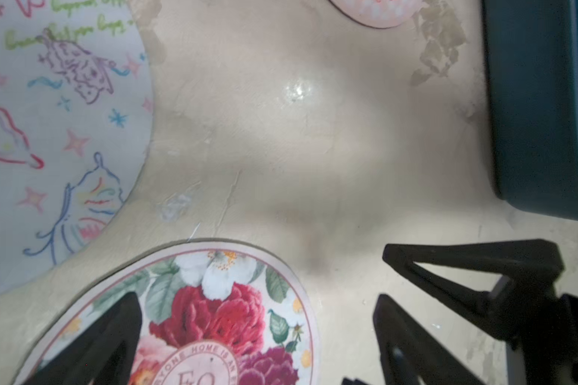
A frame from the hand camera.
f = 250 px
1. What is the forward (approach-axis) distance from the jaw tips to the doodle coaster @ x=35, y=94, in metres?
Estimated 0.053 m.
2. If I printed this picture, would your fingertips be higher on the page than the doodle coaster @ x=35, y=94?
No.
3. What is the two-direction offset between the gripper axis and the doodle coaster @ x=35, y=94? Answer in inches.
It's 4.1 in to the left and 2.5 in up.
